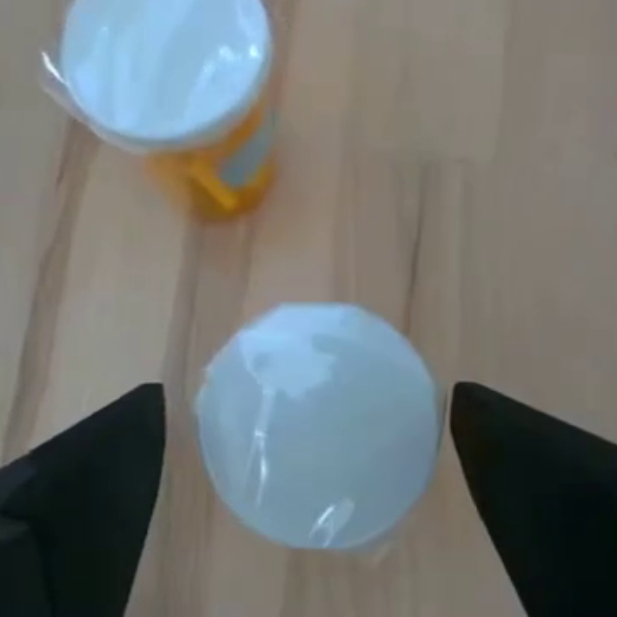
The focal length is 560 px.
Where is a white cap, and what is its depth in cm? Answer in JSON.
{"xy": [163, 59], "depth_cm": 11.5}
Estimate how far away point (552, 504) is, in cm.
7.6
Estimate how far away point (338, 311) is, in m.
0.11
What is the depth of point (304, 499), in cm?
9.9
